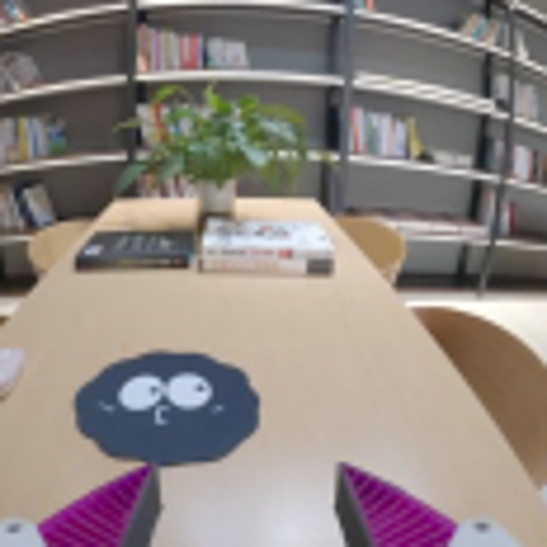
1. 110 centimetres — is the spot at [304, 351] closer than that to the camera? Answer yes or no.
yes
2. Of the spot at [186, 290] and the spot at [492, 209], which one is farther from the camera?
the spot at [492, 209]
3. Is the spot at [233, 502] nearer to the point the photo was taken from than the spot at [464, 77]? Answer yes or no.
yes
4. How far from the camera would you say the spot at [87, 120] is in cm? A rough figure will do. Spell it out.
two hundred nineteen centimetres
